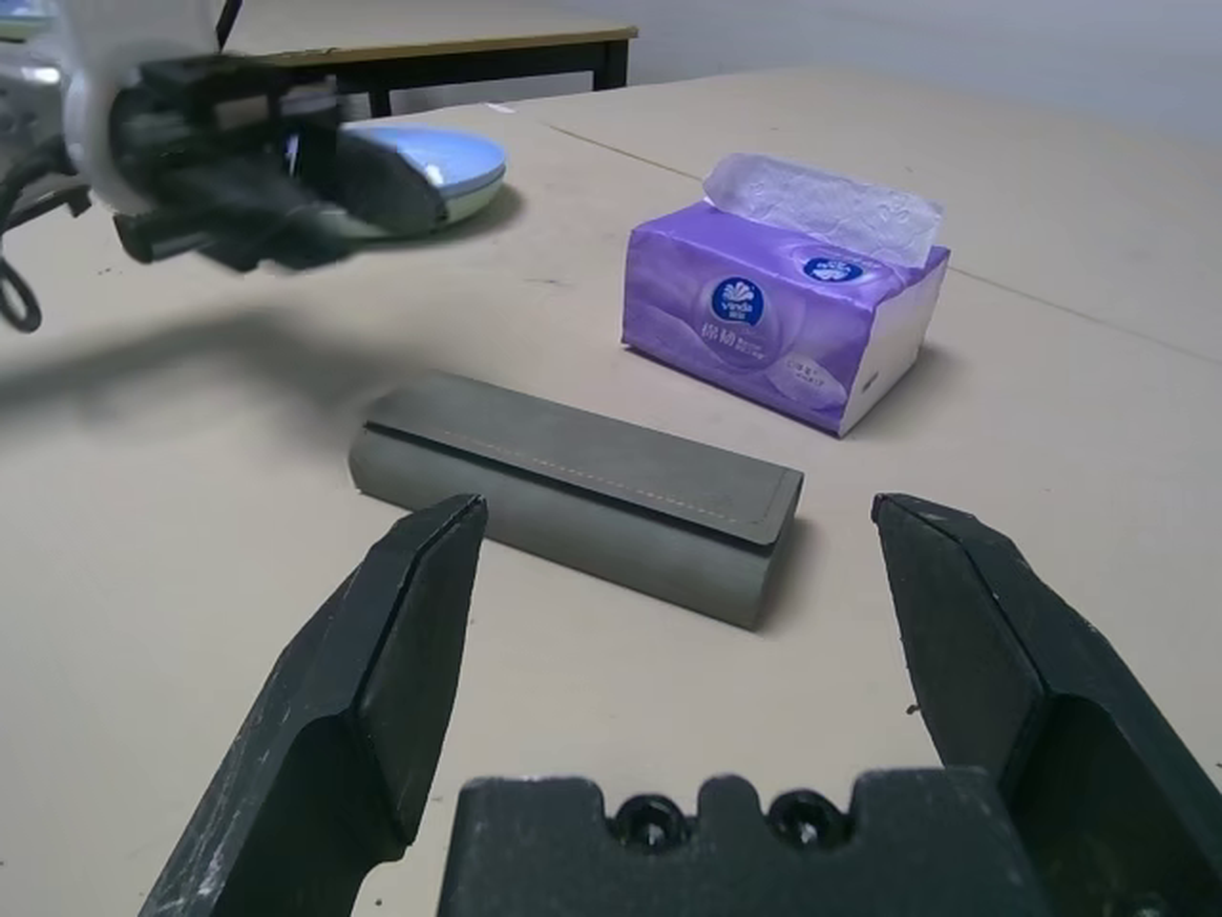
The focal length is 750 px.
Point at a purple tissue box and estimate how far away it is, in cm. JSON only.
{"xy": [804, 325], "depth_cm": 32.1}
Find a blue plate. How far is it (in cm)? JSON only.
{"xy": [461, 163], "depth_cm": 59.6}
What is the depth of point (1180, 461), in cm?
34.1
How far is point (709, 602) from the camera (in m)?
0.238
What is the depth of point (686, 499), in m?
0.245
